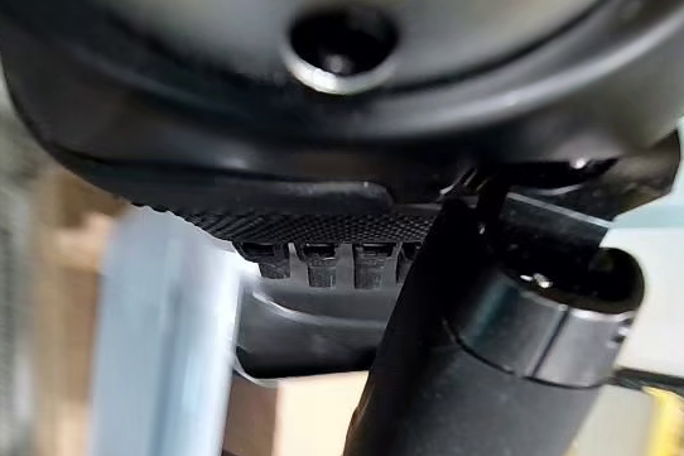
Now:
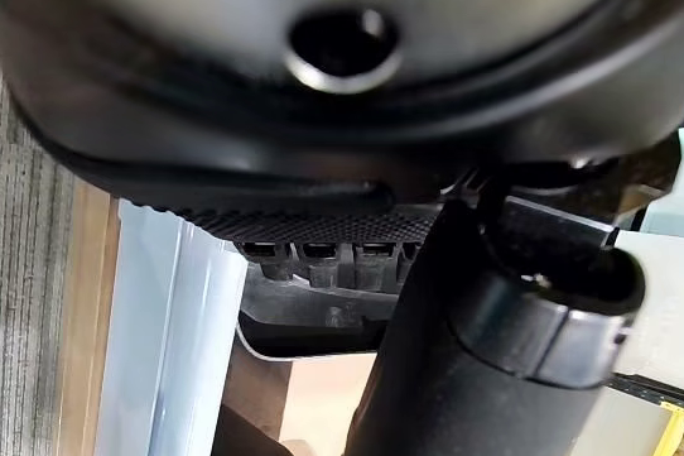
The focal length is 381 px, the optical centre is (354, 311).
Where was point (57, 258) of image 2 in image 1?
[15, 335]
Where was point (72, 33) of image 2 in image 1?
on the gripper
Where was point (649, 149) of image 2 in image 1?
on the gripper
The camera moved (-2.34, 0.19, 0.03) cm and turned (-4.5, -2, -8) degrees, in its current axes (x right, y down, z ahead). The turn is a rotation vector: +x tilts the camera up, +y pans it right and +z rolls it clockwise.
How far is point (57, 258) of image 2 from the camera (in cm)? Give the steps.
Match in image 1: (15, 335)
Lens distortion: small
Without the rotation = (15, 335) rotated by (4.5, 2, 8) degrees = (39, 260)
Disparity in x = 39 - 57 = -18 px
Pixels from centre = 39 - 354 = -315 px
Depth = (focal length * move right - pixels from centre * move ahead) / disparity = (381 * (-2.34) - (-315) * 0.03) / (-18) = (-891.54 - (-9.45)) / (-18) = -882.09 / (-18) = 49.0 cm
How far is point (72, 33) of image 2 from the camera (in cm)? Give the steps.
Match in image 1: it moves with the camera, so can't triangulate
Estimated depth ~ 4.2 cm
